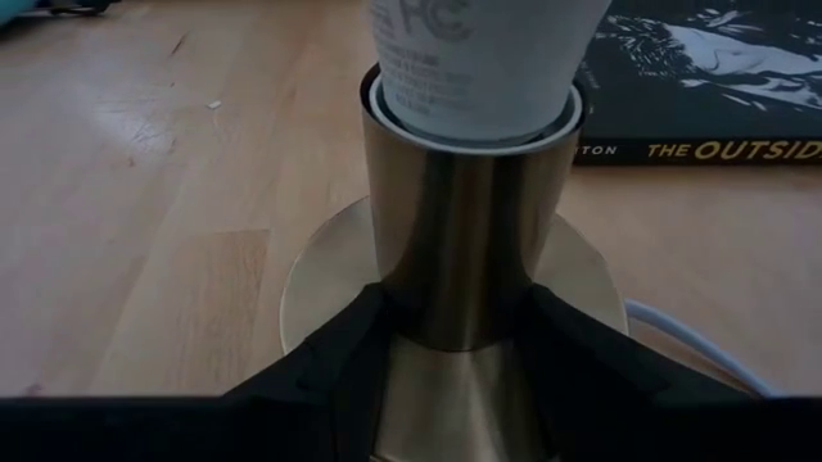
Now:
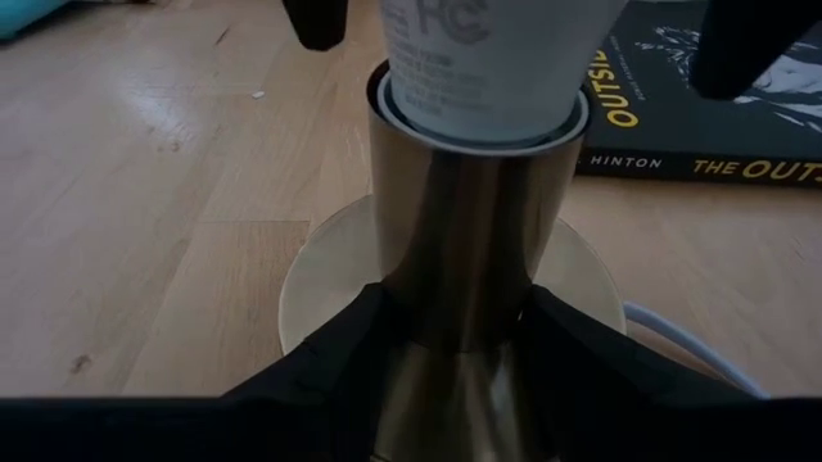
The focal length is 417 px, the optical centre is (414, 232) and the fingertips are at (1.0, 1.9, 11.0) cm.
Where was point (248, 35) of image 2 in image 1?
[202, 43]
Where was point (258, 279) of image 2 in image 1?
[219, 292]
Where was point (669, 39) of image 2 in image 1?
[622, 27]
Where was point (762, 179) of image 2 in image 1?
[714, 159]
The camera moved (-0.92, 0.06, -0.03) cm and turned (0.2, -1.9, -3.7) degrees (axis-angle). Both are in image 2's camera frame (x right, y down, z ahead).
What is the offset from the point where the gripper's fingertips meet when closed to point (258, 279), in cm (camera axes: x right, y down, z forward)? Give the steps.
Same point in image 1: (219, 292)
Lens distortion: small
Without the rotation = (219, 292) rotated by (-0.2, 1.9, 3.7) degrees = (232, 280)
Disparity in x = 232 − 258 = -26 px
Pixels from centre = 232 − 414 = -182 px
Depth = (focal length × move right − pixels from centre × move ahead) / disparity = (417 × (-0.92) − (-182) × (-0.03)) / (-26) = (-383.64 − 5.46) / (-26) = -389.1 / (-26) = 15.0 cm
Right of the camera = (x − centre x) × depth / focal length = (258 − 414) × 15.0 / 417 = -5.6 cm
Down from the camera = (y − centre y) × depth / focal length = (279 − 232) × 15.0 / 417 = 1.7 cm
From the fingertips = (right, down, depth) − fingertips = (-5.6, 1.7, 15.0) − (1.0, 1.9, 11.0) = (-6.6, -0.2, 4.0) cm
Between the fingers? no
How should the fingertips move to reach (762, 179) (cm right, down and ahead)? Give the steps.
Same point in image 1: (714, 159)
Lens distortion: small
Without the rotation = (714, 159) rotated by (-0.2, 1.9, 3.7) degrees = (740, 179)
Disparity in x = 740 − 762 = -22 px
Pixels from centre = 740 − 414 = 326 px
Depth = (focal length × move right − pixels from centre × move ahead) / disparity = (417 × (-0.92) − 326 × (-0.03)) / (-22) = (-383.64 − (-9.78)) / (-22) = -373.86 / (-22) = 17.0 cm
Right of the camera ≈ 14.4 cm
Down from the camera ≈ -2.2 cm
From the fingertips = (right, down, depth) − fingertips = (14.4, -2.2, 17.0) − (1.0, 1.9, 11.0) = (13.4, -4.1, 6.0) cm
Between the fingers? no
